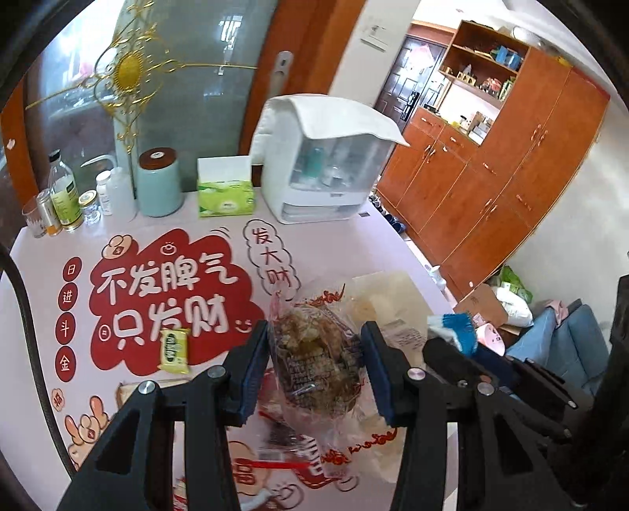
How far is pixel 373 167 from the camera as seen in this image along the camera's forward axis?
53.2 centimetres

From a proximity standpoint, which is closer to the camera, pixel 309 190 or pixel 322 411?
pixel 322 411

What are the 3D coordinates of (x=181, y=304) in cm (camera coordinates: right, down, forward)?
(-22.3, 6.4, 36.4)

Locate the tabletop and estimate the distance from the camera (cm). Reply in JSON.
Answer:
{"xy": [393, 244], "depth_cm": 65.4}

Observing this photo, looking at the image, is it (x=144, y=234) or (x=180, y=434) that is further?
(x=144, y=234)

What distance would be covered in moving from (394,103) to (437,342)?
10.250ft

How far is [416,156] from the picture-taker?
5.917 feet

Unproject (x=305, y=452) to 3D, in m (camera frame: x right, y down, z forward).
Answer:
(-0.010, 0.269, 0.273)

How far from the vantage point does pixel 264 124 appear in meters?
0.458

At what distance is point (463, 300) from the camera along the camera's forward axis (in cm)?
147.0

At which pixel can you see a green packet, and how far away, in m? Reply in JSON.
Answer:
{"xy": [174, 351], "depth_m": 0.296}

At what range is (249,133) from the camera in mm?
521

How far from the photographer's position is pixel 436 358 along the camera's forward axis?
4.46 inches

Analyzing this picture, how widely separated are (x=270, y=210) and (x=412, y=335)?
1.406 ft

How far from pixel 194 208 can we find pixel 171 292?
231 millimetres

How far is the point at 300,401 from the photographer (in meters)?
0.086

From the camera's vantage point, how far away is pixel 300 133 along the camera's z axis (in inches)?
15.02

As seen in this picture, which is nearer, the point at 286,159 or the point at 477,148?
the point at 286,159

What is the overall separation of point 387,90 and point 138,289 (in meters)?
3.248
